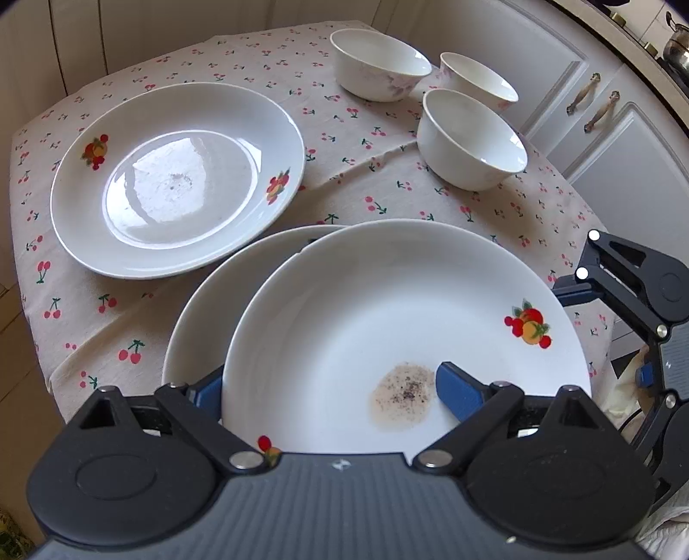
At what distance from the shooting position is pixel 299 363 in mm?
141

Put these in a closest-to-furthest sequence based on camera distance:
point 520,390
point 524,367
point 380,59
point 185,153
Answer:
point 520,390 < point 524,367 < point 185,153 < point 380,59

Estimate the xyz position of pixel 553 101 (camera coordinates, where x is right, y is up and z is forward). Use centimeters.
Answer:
(50.3, 44.5, 53.7)

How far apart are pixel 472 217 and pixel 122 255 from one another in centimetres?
26.2

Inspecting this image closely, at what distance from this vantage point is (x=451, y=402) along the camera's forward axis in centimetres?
12.9

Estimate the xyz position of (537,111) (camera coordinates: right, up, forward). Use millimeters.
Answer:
(480, 434, 586)

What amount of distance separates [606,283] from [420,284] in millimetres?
111

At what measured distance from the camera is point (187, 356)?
0.433 ft

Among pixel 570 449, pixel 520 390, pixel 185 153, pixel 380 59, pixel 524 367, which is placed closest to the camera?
pixel 570 449

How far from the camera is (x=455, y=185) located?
255mm

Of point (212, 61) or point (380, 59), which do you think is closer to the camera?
point (212, 61)

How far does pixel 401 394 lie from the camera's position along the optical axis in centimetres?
14.5

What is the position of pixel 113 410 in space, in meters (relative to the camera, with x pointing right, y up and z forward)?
(-0.068, -0.036, 0.073)

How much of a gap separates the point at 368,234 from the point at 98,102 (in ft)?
1.013

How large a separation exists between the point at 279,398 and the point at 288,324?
33 millimetres

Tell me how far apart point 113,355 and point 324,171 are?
0.634 feet

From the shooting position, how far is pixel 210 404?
0.103 metres

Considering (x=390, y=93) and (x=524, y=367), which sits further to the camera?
(x=390, y=93)

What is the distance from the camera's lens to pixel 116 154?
0.609 ft

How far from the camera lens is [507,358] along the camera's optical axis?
0.153 metres

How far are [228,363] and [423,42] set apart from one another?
0.943 meters

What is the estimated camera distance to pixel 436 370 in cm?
15.1
